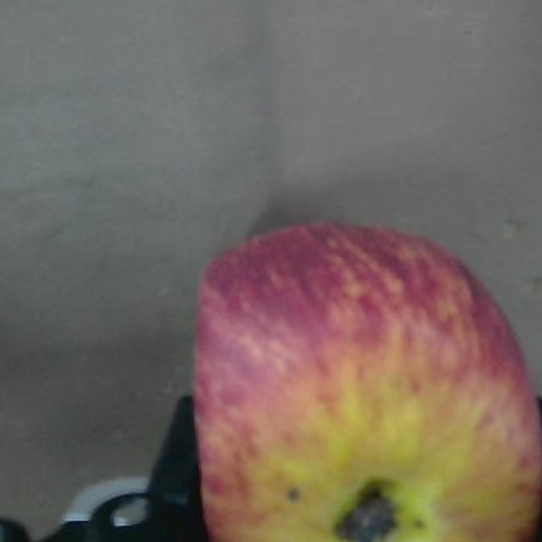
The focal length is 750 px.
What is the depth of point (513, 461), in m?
0.115
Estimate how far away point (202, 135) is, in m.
0.163
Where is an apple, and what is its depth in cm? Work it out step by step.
Location: (371, 437)
Edge pixels: (196, 402), (536, 402)
Span in pixels = 536 - 196 = 340 px
Physical span ≈ 5.4 cm
Distance = focal length × physical span / span in pixels = 750 × 5.4 / 340 = 11.9 cm
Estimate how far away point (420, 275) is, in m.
0.124
